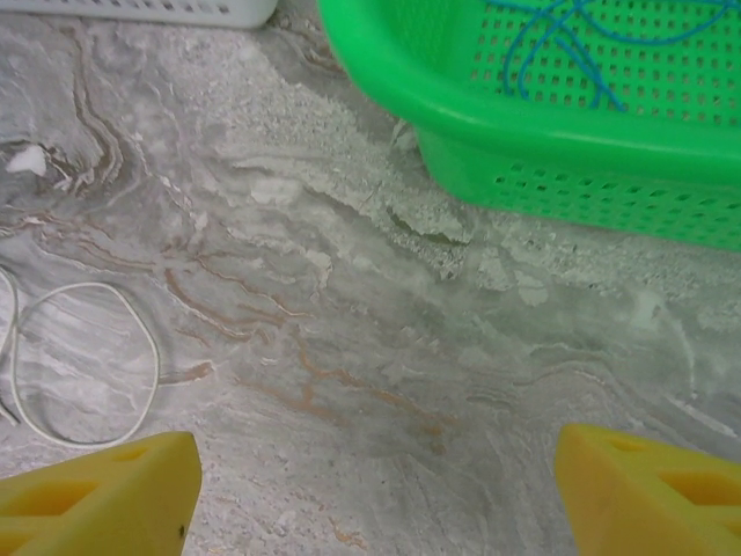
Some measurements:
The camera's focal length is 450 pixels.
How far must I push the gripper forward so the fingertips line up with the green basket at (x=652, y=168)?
3.2 centimeters
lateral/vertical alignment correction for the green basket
6.2 centimeters to the right and 5.1 centimeters up
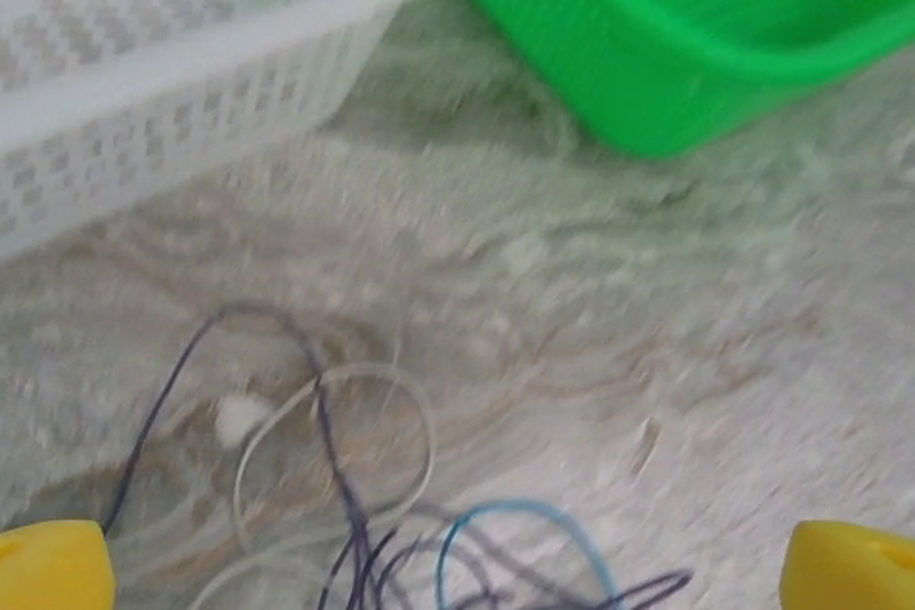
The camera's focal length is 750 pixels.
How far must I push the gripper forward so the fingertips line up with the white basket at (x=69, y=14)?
27.9 centimeters
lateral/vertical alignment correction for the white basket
16.7 centimeters to the left and 3.7 centimeters up
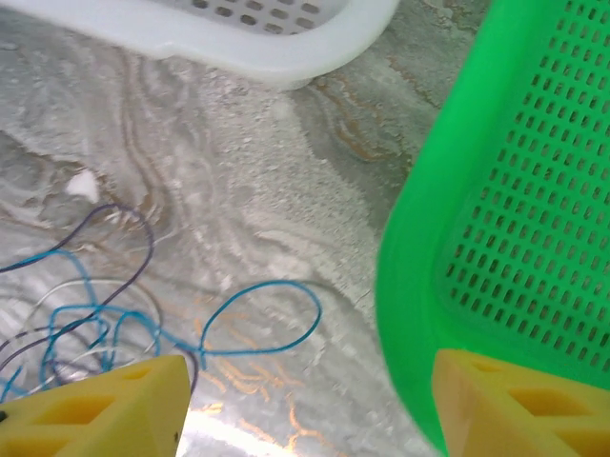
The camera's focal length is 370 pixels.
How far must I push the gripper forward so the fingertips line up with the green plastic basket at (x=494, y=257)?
10.4 centimeters
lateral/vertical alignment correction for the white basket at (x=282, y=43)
0.8 centimeters to the left and 7.5 centimeters up
